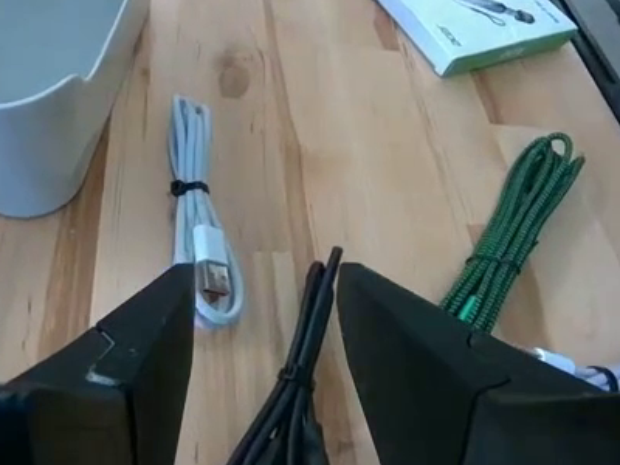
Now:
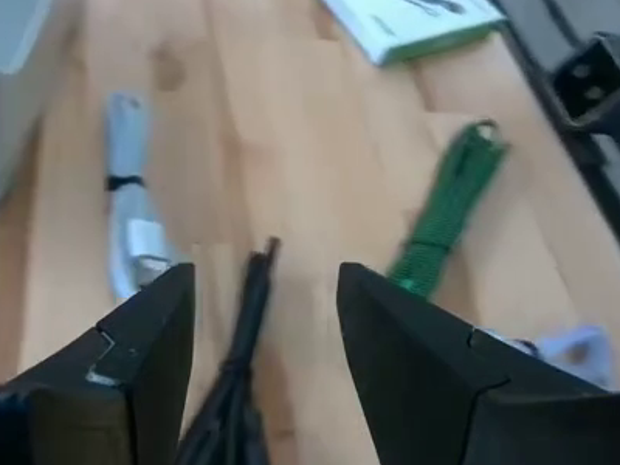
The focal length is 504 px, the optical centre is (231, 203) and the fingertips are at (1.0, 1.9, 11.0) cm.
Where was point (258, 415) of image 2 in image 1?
[319, 426]
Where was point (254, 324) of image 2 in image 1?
[316, 335]
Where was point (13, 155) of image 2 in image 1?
[83, 158]
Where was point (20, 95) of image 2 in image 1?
[94, 100]
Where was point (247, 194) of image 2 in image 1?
[308, 203]
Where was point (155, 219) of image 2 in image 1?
[218, 225]
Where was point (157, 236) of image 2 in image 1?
[219, 242]
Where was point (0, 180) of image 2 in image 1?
[71, 181]
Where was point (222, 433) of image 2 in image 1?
[282, 443]
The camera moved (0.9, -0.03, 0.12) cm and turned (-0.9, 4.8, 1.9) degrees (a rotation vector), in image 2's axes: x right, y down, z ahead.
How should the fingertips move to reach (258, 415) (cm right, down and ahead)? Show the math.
Same point in image 1: (319, 426)
Lens distortion: small
Without the rotation = (319, 426) rotated by (0.9, -4.8, -1.9) degrees = (283, 412)
Parallax in x = 283 - 258 = 25 px
Pixels from centre = 283 - 231 = 52 px
Depth = (focal length * move right - pixels from centre * move ahead) / parallax = (504 * 0.9 - 52 * 0.12) / 25 = (453.6 - 6.24) / 25 = 447.36 / 25 = 17.9 cm
Right of the camera = (x - centre x) * depth / focal length = (258 - 231) * 17.9 / 504 = 1.0 cm
Down from the camera = (y - centre y) * depth / focal length = (415 - 203) * 17.9 / 504 = 7.5 cm
Offset = (right, down, depth) - fingertips = (1.0, 7.5, 17.9) - (1.0, 1.9, 11.0) = (0.0, 5.6, 6.9) cm
Between the fingers? no
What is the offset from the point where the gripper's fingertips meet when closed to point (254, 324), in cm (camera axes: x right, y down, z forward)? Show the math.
Same point in image 1: (316, 335)
Lens distortion: small
Without the rotation = (316, 335) rotated by (0.9, -4.8, -1.9) degrees = (277, 323)
Parallax in x = 277 - 254 = 23 px
Pixels from centre = 277 - 231 = 46 px
Depth = (focal length * move right - pixels from centre * move ahead) / parallax = (504 * 0.9 - 46 * 0.12) / 23 = (453.6 - 5.52) / 23 = 448.08 / 23 = 19.5 cm
Right of the camera = (x - centre x) * depth / focal length = (254 - 231) * 19.5 / 504 = 0.9 cm
Down from the camera = (y - centre y) * depth / focal length = (324 - 203) * 19.5 / 504 = 4.7 cm
Offset = (right, down, depth) - fingertips = (0.9, 4.7, 19.5) - (1.0, 1.9, 11.0) = (-0.1, 2.8, 8.5) cm
Between the fingers? no
